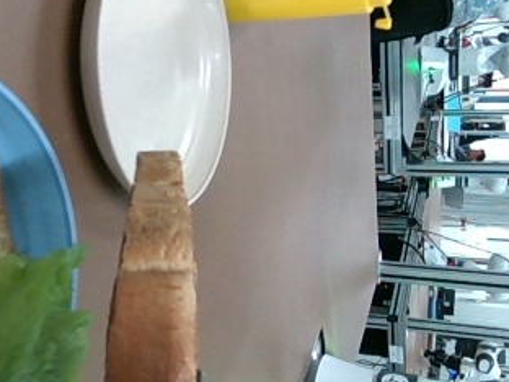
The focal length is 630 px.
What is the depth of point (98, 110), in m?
0.365
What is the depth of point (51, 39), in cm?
36.0
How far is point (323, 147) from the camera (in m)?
1.024
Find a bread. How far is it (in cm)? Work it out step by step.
Location: (150, 335)
Edges: (113, 296), (194, 296)
Size in the image = 194 - 113 = 81 px
Actual size: about 1.8 cm
Distance = focal length * actual size / size in the image = 630 * 1.8 / 81 = 14.0 cm
